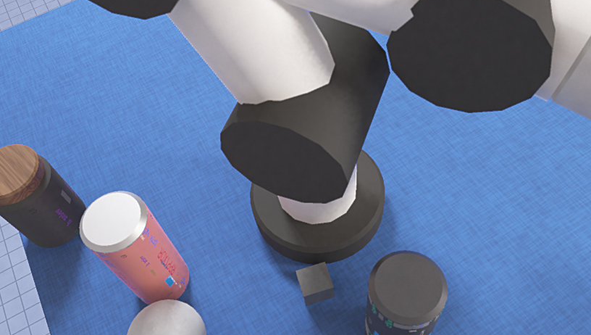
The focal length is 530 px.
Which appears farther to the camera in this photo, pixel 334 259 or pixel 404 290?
pixel 334 259

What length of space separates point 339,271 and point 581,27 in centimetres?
29.6

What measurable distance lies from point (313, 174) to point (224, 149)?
0.072 metres

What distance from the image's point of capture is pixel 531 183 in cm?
53.7

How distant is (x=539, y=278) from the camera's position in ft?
1.586

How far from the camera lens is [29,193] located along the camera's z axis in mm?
470

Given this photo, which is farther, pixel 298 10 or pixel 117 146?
pixel 117 146

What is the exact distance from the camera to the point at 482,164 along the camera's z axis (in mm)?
553

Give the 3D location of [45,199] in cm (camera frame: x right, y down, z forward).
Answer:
(-23.1, 2.9, 48.5)

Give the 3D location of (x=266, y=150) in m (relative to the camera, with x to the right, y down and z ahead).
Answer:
(-0.021, -0.012, 0.377)

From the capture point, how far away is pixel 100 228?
1.306 feet

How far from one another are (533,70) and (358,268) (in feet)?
0.837

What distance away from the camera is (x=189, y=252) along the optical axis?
52.8 centimetres

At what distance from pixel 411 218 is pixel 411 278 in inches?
6.97

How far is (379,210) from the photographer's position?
499 mm

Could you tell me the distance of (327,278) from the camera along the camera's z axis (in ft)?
1.552
